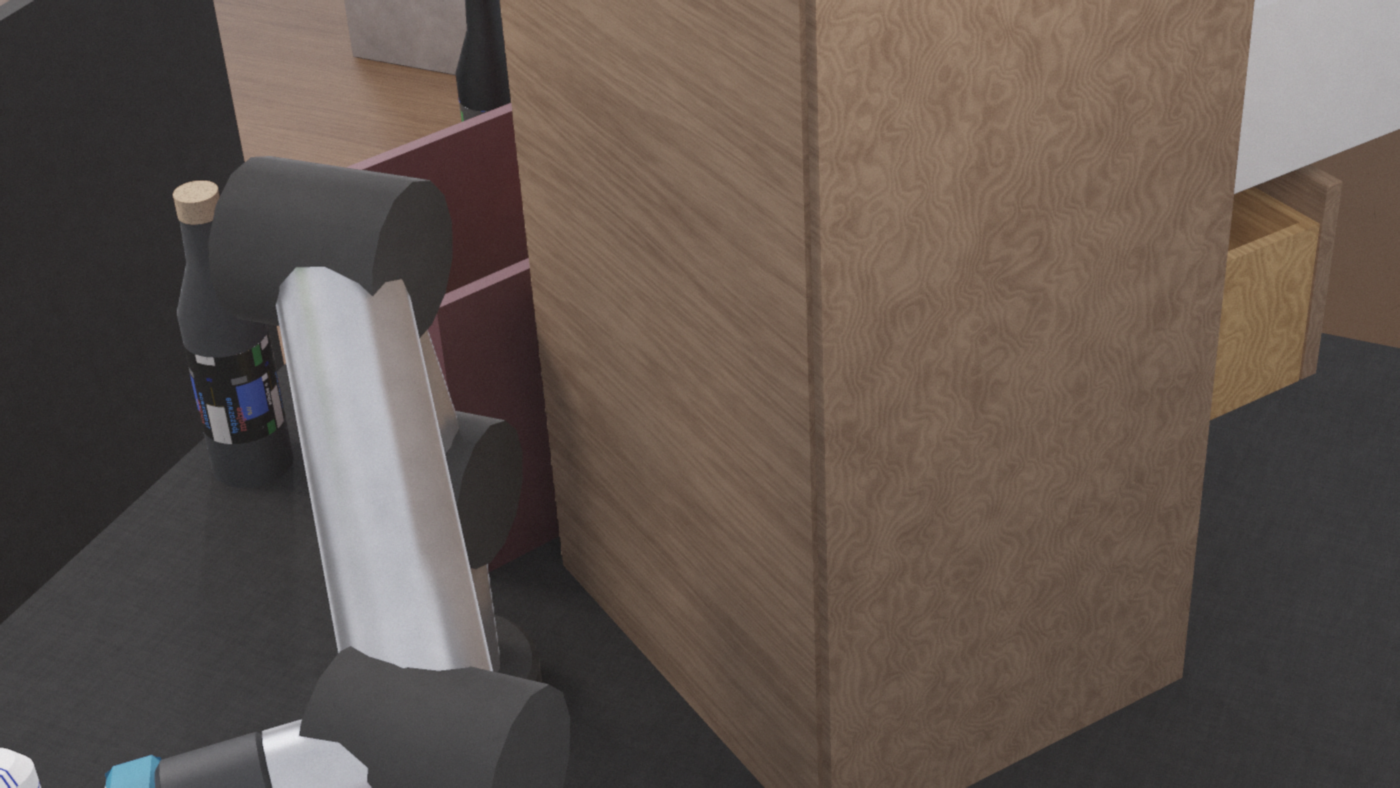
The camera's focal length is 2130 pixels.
### what is distance of the bottle at [228, 362] to the camera
A) 1.04 m
B) 1.50 m
B

### In this picture, how far from the camera is the point at [582, 550]?
A) 2.13 m
B) 1.42 m
B

### Please tell me the depth of the point at [1140, 545] as seen from the camera.
A) 1.25 m
B) 7.62 m
C) 2.29 m
D) 4.18 m
A

### Range to the point at [1159, 503]?
A) 2.52 m
B) 5.09 m
C) 1.24 m
D) 10.29 m
C

